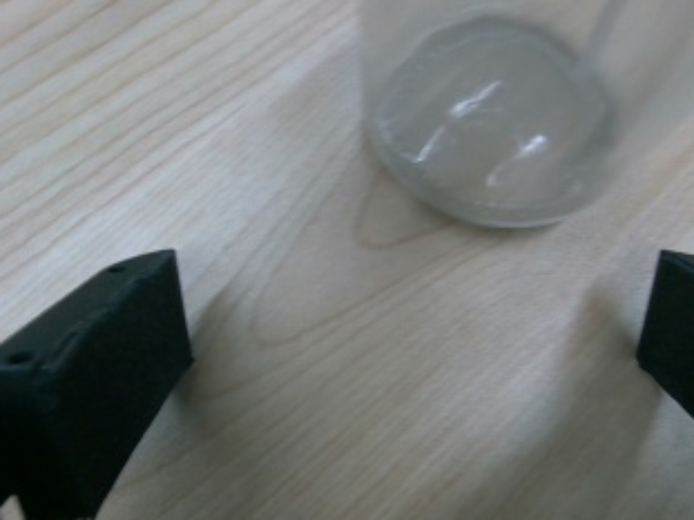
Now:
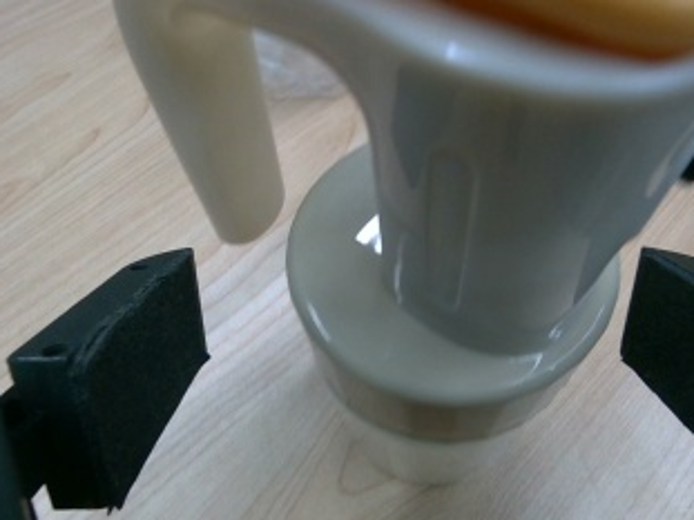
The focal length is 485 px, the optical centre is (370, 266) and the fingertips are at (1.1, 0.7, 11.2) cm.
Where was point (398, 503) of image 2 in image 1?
[452, 261]
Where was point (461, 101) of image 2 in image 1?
out of view
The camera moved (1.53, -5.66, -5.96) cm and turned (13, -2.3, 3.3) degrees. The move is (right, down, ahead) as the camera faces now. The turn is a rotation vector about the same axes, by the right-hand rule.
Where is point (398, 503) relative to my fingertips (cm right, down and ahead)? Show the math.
Match in image 1: (452, 261)
Lens distortion: small
Corrected for the turn = (452, 261) rotated by (-13, 2.3, -3.3) degrees = (477, 368)
Parallax in y = 368 - 503 = -135 px
Pixels from centre = 368 - 266 = 102 px
Depth = (focal length * move down - pixels from centre * move ahead) / parallax = (485 * (-5.66) - 102 * (-5.96)) / (-135) = (-2745.1 - (-607.92)) / (-135) = -2137.18 / (-135) = 15.8 cm
Right of the camera = (x - centre x) * depth / focal length = (398 - 370) * 15.8 / 485 = 0.9 cm
Down from the camera = (y - centre y) * depth / focal length = (503 - 266) * 15.8 / 485 = 7.7 cm
From the fingertips = (right, down, depth) - fingertips = (0.9, 7.7, 15.8) - (1.1, 0.7, 11.2) = (-0.2, 7.0, 4.6) cm
If I closed now, would that point be between the fingertips? no
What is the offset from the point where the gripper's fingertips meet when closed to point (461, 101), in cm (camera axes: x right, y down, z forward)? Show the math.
Match in image 1: out of view, so can't triangulate
Estimated depth: about 5.9 cm
Right of the camera = (x - centre x) * depth / focal length = (461 - 370) * 5.9 / 485 = 1.1 cm
Down from the camera = (y - centre y) * depth / focal length = (101 - 266) * 5.9 / 485 = -2.0 cm
From the fingertips = (right, down, depth) - fingertips = (1.1, -2.0, 5.9) - (1.1, 0.7, 11.2) = (0.0, -2.7, -5.3) cm
If I closed now, would that point be between the fingertips? no
